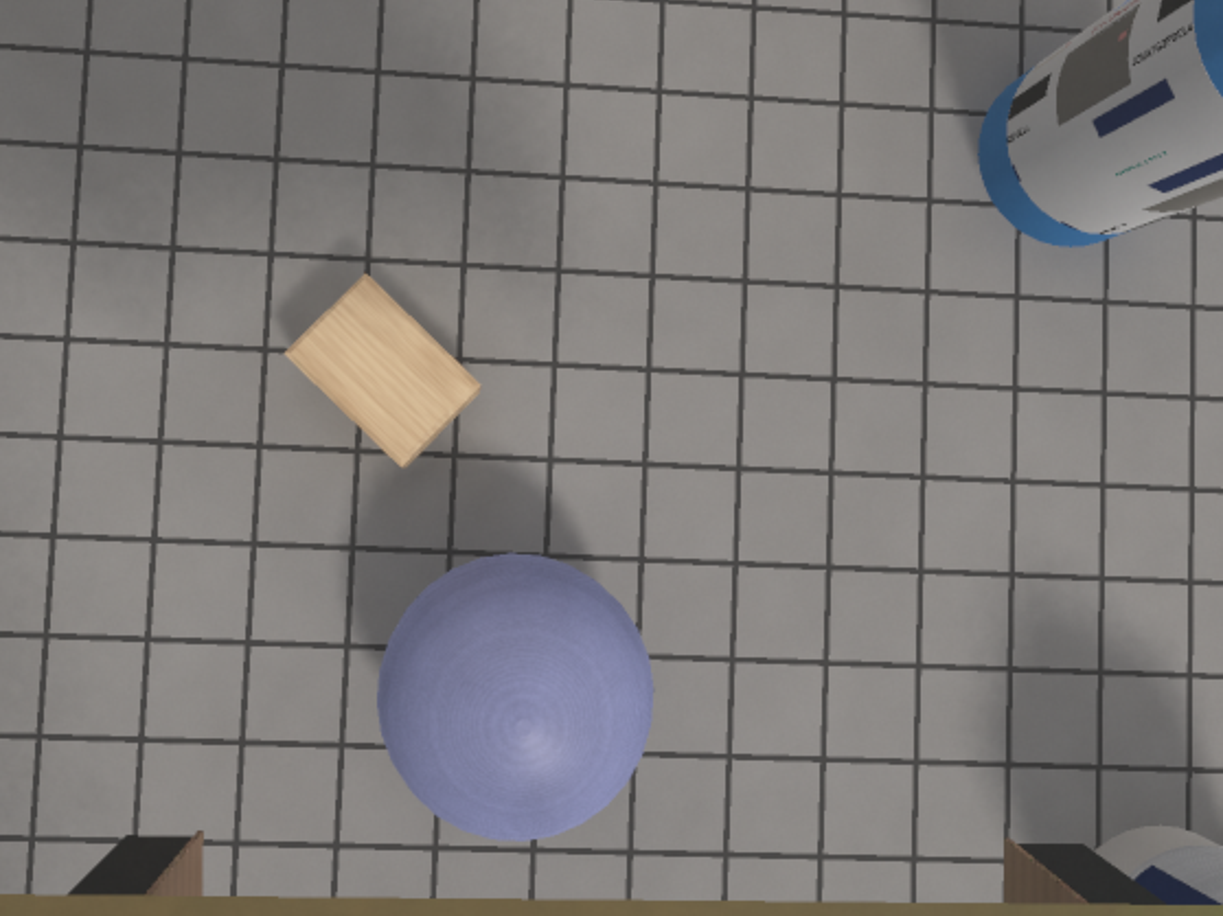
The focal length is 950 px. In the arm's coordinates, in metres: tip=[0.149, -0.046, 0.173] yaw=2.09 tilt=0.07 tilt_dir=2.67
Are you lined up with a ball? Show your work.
Ball: at (516, 697)
Going straight down, the gripper lands at: (544, 703)
Error right in the picture ≈ -0.006 m
Error up in the picture ≈ 0.001 m
Picture right, in the arm's axes = (cos(yaw), sin(yaw)) = (cos(2.09), sin(2.09)) = (-0.496, 0.868)
Picture up, in the arm's axes = (-sin(yaw), cos(yaw)) = (-0.868, -0.496)
Move = error right · picture right + error up · picture up = -0.006 · (-0.496, 0.868) + 0.001 · (-0.868, -0.496) = (0.002, -0.006) m
Goal = tip + move = (0.149, -0.046) + (0.002, -0.006) = (0.151, -0.052) m
Distance to move = √(0.002² + (-0.006)²) = 0.006 m
Lined up (within 0.02 m)? 0.006 < 0.02, so yes
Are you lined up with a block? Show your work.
Block: at (384, 371)
Going straight down, the gripper lands at: (544, 703)
Error right in the picture ≈ -0.038 m
Error up in the picture ≈ 0.075 m
Picture right, in the arm's axes = (cos(yaw), sin(yaw)) = (cos(2.09), sin(2.09)) = (-0.496, 0.868)
Picture up, in the arm's axes = (-sin(yaw), cos(yaw)) = (-0.868, -0.496)
Move = error right · picture right + error up · picture up = -0.038 · (-0.496, 0.868) + 0.075 · (-0.868, -0.496) = (-0.046, -0.070) m
Goal = tip + move = (0.149, -0.046) + (-0.046, -0.070) = (0.103, -0.116) m
Distance to move = √((-0.046)² + (-0.070)²) = 0.084 m
Lined up (within 0.02 m)? 0.084 ≥ 0.02, so no
